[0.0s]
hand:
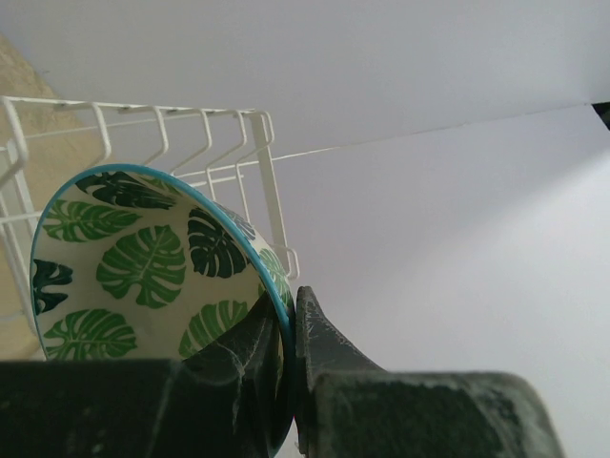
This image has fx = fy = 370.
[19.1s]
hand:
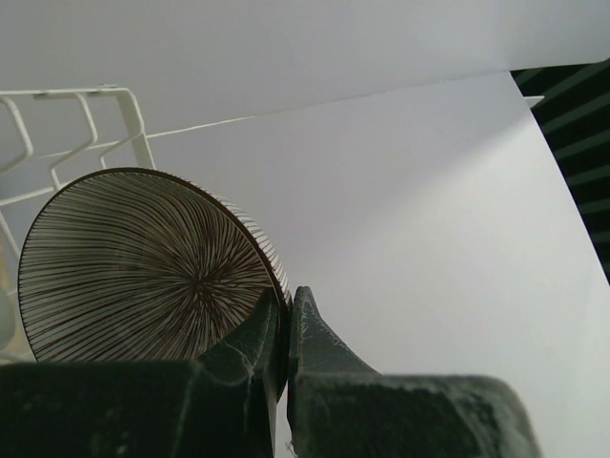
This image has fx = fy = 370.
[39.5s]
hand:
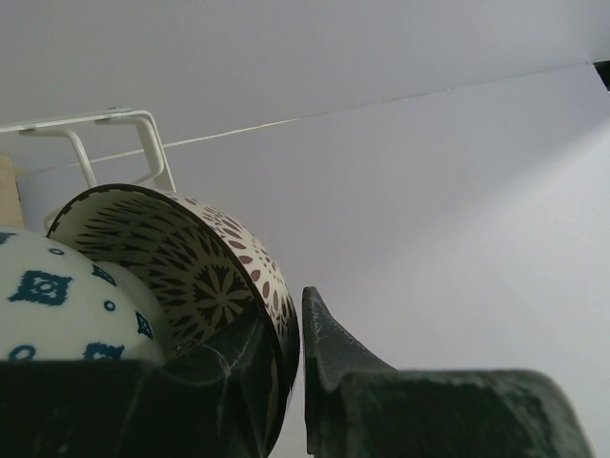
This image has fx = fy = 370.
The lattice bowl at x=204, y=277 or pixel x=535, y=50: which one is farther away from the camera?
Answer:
Pixel x=535, y=50
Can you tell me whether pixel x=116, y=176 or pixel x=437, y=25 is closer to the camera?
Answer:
Pixel x=437, y=25
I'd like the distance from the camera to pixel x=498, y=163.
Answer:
58.7 cm
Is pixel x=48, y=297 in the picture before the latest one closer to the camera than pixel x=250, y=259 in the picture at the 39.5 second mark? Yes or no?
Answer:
No
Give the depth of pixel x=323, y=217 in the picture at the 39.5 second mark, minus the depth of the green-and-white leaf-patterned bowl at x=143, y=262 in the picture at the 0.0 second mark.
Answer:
36.3 cm
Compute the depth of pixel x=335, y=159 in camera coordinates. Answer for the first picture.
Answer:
67.9 cm
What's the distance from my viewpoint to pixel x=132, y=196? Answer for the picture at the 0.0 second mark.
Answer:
15.1 cm
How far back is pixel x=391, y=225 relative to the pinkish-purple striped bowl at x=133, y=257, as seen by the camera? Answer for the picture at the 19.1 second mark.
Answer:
46.4 cm
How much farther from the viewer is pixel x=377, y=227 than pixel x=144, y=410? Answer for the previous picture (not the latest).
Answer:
59.5 cm
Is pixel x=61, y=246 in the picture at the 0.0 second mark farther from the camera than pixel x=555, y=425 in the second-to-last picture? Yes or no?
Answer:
No
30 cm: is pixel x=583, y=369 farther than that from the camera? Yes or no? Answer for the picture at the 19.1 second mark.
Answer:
Yes
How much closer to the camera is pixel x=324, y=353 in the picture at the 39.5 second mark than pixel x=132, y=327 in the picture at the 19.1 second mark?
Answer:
8.7 cm
